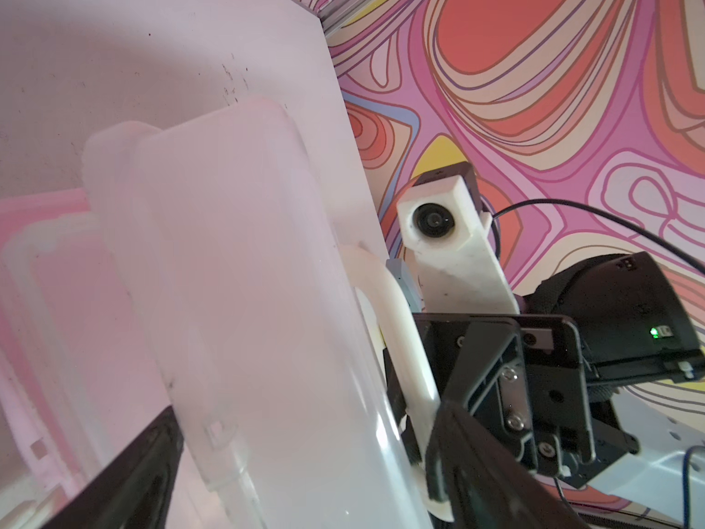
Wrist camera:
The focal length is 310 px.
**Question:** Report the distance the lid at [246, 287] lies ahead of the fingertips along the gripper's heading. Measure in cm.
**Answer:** 1.3 centimetres.

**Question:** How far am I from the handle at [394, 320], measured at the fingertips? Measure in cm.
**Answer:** 5.0 centimetres.

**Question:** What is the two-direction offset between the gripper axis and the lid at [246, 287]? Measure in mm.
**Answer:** Left by 17 millimetres, up by 39 millimetres.

